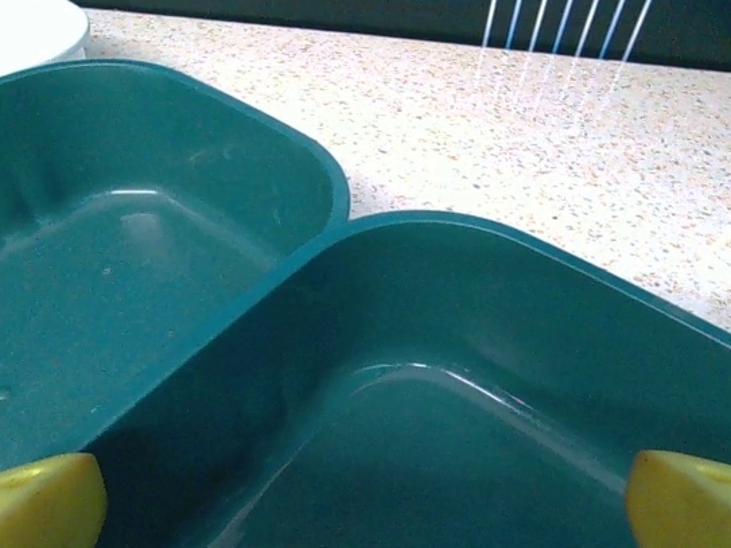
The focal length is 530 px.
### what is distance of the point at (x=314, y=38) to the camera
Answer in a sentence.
The camera is 407 millimetres from the point at (x=314, y=38).

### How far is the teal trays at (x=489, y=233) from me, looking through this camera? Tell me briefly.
Estimated at 155 millimetres.

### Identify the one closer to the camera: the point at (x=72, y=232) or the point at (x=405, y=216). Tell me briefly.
The point at (x=405, y=216), it seems.

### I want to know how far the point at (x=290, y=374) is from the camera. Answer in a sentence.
Its depth is about 160 millimetres.

